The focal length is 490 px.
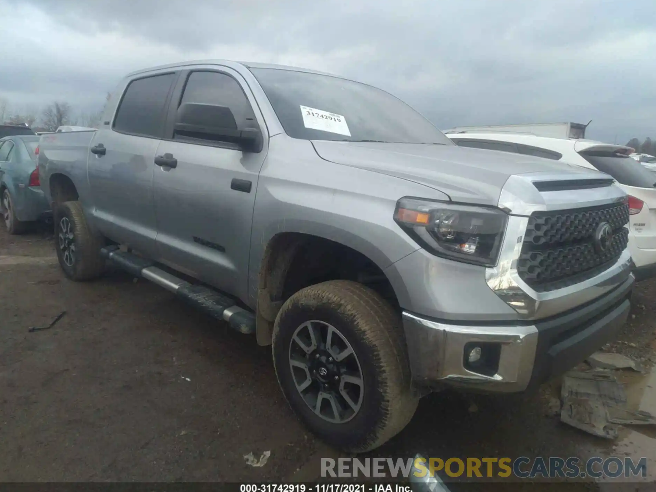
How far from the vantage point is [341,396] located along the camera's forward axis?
2.44 metres

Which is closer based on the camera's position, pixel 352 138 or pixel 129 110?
pixel 352 138

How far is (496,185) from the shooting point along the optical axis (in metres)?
2.05

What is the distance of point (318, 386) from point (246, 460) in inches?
19.9

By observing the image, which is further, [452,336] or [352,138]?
[352,138]

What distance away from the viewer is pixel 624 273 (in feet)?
8.59

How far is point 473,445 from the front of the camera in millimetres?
2684

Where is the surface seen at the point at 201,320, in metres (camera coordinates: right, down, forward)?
(-1.09, 0.64, 4.23)

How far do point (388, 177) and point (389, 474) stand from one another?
4.79 ft

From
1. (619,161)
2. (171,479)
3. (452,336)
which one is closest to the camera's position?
(452,336)

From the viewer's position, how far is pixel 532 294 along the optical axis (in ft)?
6.46

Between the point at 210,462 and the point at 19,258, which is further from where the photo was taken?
the point at 19,258

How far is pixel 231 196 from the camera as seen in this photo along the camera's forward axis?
286cm

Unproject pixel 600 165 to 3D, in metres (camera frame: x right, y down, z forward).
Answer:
(2.43, -0.72, 4.40)

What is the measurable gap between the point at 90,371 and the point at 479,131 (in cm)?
657

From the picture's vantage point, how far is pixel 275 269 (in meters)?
2.80

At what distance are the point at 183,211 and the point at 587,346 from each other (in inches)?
96.2

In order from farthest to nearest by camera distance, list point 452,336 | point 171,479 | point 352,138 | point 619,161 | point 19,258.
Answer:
point 19,258 → point 619,161 → point 352,138 → point 171,479 → point 452,336

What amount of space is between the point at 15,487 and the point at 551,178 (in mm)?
2769

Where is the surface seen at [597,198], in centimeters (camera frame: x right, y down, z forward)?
(129, -23, 235)

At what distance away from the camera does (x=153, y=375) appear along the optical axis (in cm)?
327

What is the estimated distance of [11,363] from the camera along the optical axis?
3.36m

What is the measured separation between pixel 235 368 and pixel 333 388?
46.7 inches
